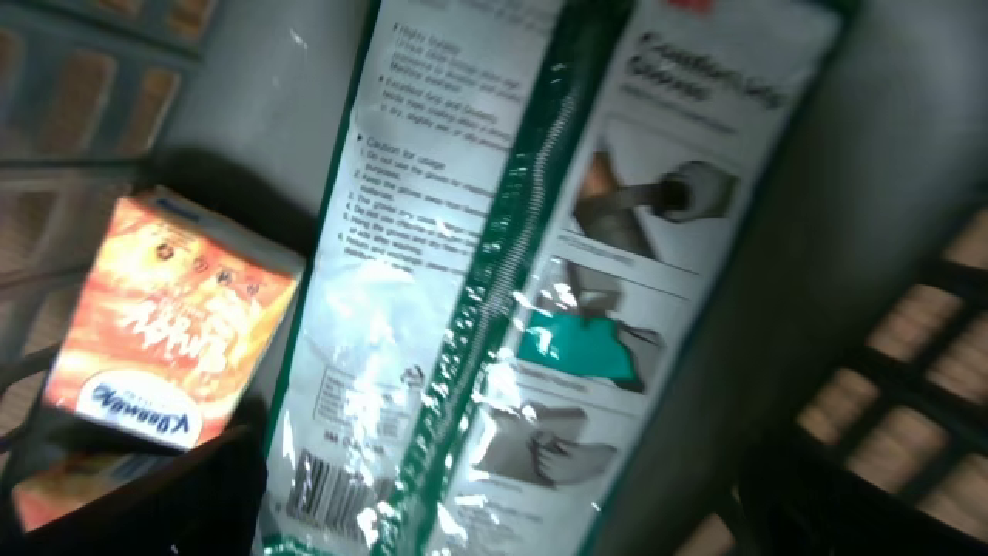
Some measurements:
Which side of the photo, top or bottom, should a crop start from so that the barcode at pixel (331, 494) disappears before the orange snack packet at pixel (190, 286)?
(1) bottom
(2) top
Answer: 1
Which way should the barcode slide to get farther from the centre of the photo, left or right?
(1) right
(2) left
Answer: 2
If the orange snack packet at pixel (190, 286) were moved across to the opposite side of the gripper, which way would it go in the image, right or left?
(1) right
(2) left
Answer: 1
